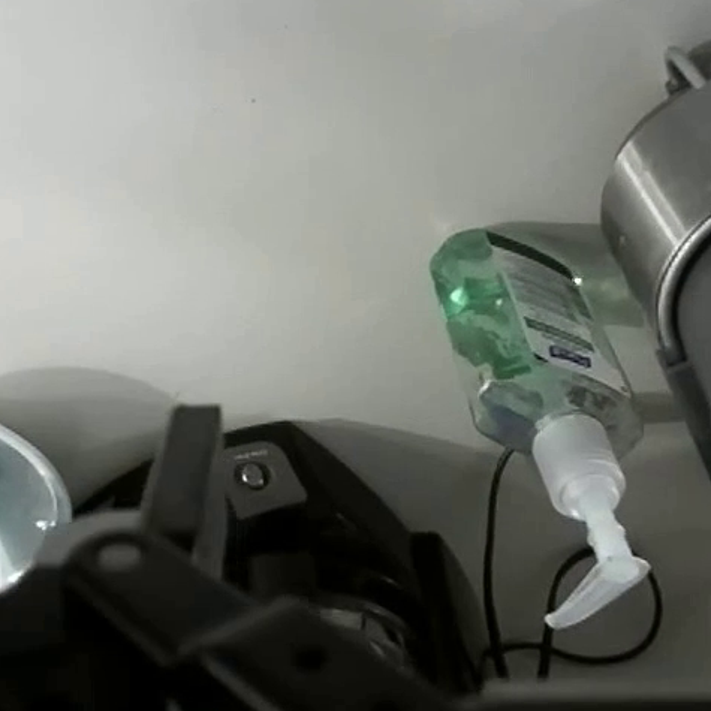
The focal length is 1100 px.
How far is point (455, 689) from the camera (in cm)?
54.5
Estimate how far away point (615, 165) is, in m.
0.392
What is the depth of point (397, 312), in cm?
50.5
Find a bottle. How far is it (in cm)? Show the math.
Location: (551, 401)
Endpoints: (489, 438), (627, 388)
Span in the image = sqrt((627 - 489)^2 + (438 - 388)^2) = 147 px
True span: about 5.7 cm
Distance from the camera = focal length * true span / span in the image = 1100 * 5.7 / 147 = 42.7 cm
